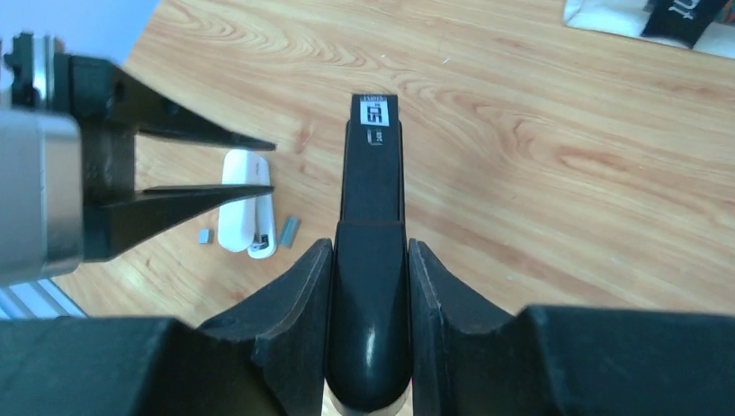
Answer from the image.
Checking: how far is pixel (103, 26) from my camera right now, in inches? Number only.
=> 20.7
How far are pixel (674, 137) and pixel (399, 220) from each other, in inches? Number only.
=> 10.3
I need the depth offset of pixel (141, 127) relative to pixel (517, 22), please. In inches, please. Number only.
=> -7.4
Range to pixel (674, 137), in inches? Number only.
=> 11.3
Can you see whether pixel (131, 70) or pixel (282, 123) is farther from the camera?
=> pixel (131, 70)
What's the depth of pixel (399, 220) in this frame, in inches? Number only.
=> 6.1
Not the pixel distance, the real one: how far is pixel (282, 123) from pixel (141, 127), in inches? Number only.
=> 10.0
